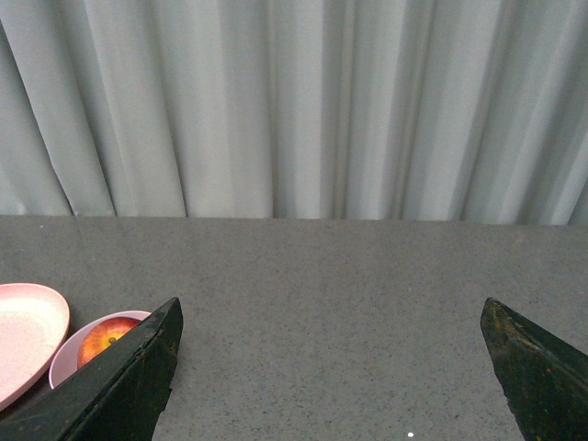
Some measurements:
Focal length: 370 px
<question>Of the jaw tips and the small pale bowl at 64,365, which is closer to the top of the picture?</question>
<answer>the jaw tips</answer>
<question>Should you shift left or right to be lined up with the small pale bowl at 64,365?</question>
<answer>left</answer>
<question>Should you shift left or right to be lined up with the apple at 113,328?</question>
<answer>left</answer>
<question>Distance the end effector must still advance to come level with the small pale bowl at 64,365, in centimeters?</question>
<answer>18.4cm</answer>
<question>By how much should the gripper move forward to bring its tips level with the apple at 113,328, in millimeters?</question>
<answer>206mm</answer>
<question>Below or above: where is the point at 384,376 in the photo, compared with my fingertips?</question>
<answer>below</answer>
